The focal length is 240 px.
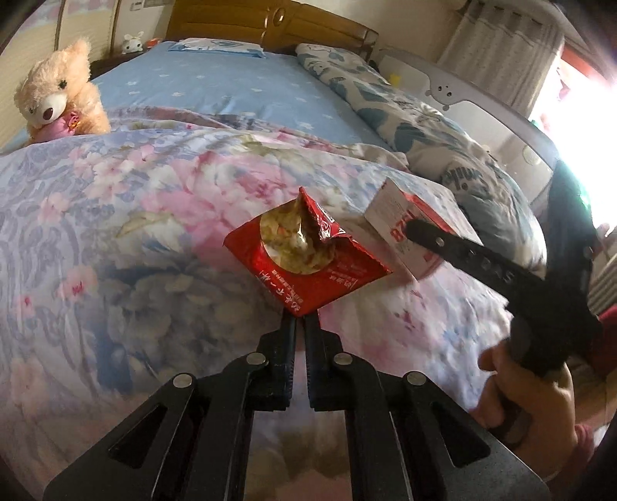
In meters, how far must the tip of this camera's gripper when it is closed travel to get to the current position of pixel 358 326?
0.050

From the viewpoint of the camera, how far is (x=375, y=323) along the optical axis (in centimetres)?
15.9

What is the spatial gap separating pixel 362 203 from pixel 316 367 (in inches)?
8.07

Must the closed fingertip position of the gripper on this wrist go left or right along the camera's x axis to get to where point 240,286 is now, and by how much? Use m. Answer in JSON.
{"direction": "left", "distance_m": 0.036}

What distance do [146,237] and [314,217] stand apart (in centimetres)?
11.9

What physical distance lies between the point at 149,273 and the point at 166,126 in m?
0.274

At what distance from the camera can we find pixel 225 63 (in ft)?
2.848

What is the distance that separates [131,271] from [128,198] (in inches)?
2.93

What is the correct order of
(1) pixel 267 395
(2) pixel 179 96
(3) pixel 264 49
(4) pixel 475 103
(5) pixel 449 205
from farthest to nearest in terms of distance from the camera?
(3) pixel 264 49 → (4) pixel 475 103 → (2) pixel 179 96 → (5) pixel 449 205 → (1) pixel 267 395

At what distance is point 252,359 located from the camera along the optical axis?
0.075 m

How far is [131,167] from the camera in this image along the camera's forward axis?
18.1cm

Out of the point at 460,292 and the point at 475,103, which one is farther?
the point at 475,103

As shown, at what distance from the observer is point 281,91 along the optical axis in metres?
0.709

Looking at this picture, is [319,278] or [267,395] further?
[319,278]

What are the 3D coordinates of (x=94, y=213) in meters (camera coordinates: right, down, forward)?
(-0.165, -0.032, 0.140)

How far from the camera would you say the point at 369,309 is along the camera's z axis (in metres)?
0.165

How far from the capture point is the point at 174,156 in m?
0.207

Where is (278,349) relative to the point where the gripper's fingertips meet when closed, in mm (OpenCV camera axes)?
(-6, 1, -47)

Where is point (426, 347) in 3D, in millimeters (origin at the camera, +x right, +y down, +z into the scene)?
(102, 74, 157)

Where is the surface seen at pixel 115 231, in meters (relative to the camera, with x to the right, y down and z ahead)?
(-0.135, -0.016, 0.140)

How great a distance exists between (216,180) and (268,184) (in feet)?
0.159

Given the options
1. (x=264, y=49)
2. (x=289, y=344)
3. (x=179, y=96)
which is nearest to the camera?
(x=289, y=344)

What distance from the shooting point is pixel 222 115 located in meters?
0.413

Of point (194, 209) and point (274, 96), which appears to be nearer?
point (194, 209)

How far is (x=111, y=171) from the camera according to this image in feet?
0.559

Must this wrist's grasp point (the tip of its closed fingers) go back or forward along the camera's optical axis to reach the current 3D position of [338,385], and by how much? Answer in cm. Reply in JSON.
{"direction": "back", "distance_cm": 6.3}

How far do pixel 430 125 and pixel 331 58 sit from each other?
1126 mm
